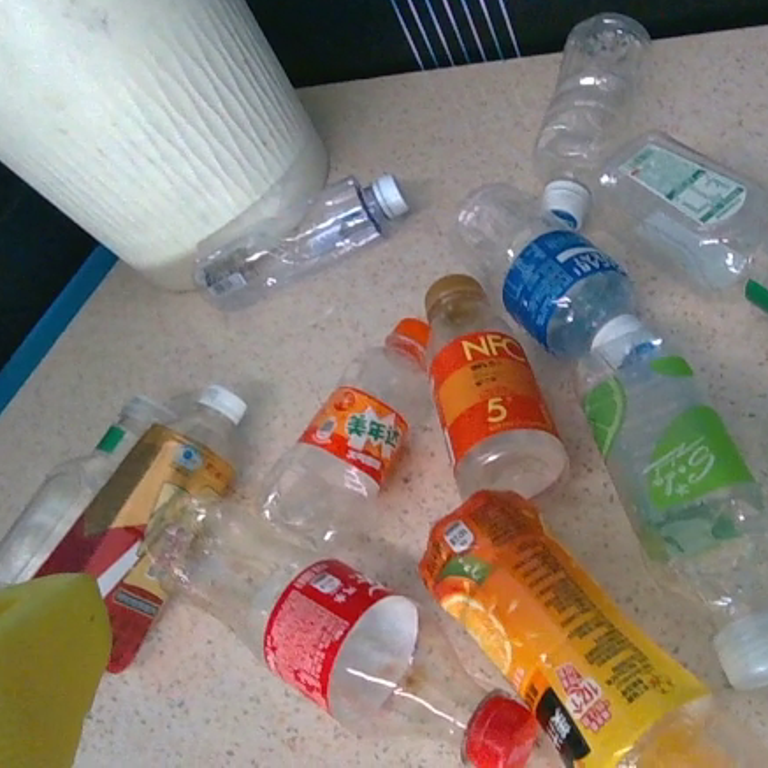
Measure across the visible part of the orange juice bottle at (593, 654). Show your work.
True size ≈ 5.2 cm
Opposite edges: (534, 712), (629, 620)
Size in the image = √((629 - 534)² + (712 - 620)²) = 132 px
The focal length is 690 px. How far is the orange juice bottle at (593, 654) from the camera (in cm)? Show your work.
Depth = focal length · true size / size in the image = 690 · 5.2 / 132 = 27.2 cm
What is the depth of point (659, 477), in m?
0.29
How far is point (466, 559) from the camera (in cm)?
30.1
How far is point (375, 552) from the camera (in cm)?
39.5
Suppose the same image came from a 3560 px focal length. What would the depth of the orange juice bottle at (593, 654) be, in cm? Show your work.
Depth = focal length · true size / size in the image = 3560 · 5.2 / 132 = 140.2 cm
